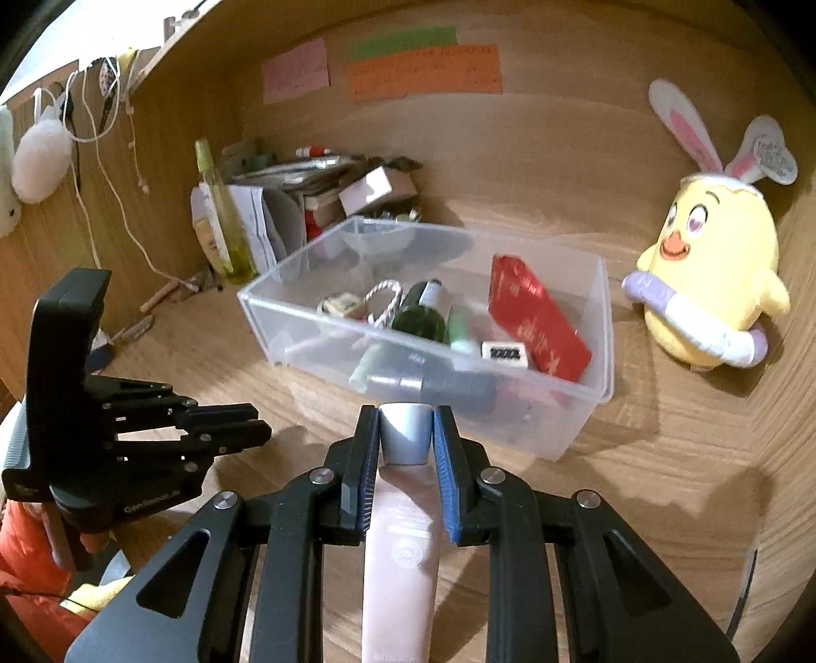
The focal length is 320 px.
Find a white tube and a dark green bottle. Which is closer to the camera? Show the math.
White tube: at (403, 537), depth ≈ 9.2 cm
Dark green bottle: at (423, 311), depth ≈ 23.6 cm
Comparison: 9.2 < 23.6
Answer: white tube
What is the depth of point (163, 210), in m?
0.375
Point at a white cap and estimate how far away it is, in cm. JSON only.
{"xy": [406, 424], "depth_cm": 10.9}
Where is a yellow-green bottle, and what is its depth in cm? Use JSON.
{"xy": [233, 249], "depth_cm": 38.6}
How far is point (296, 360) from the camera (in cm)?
25.4
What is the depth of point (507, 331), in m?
0.270
